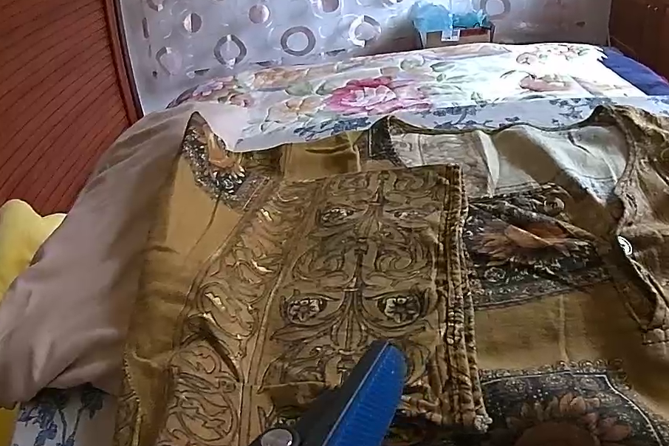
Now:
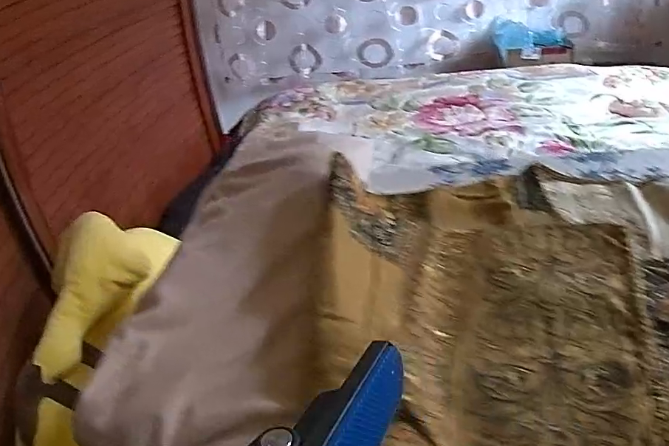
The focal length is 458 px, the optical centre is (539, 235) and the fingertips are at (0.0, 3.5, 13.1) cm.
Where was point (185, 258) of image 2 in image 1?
[70, 221]
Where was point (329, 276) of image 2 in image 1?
[163, 215]
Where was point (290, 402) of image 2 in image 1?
[124, 327]
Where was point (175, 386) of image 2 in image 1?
[43, 324]
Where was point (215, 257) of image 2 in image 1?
[92, 218]
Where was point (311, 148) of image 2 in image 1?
[183, 115]
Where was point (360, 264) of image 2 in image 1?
[201, 209]
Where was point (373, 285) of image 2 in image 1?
[206, 225]
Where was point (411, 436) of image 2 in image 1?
[207, 352]
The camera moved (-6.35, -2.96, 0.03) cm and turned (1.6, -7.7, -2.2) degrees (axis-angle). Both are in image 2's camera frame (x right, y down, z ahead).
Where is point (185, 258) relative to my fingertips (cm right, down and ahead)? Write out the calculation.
Match in image 1: (70, 221)
Lens distortion: too large to triangulate
Estimated depth: about 21.5 cm
Right of the camera: about -21.4 cm
Down from the camera: about 1.4 cm
From the fingertips = (right, down, depth) - fingertips = (-21.4, 1.4, 21.5) - (0.0, 3.5, 13.1) = (-21.4, -2.1, 8.4) cm
Would closing now pinch that exact spot? no
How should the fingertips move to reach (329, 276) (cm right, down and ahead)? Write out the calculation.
Match in image 1: (163, 215)
Lens distortion: too large to triangulate
Estimated depth: about 18.7 cm
Right of the camera: about -9.3 cm
Down from the camera: about 1.8 cm
From the fingertips = (right, down, depth) - fingertips = (-9.3, 1.8, 18.7) - (0.0, 3.5, 13.1) = (-9.3, -1.7, 5.6) cm
Would closing now pinch that exact spot? no
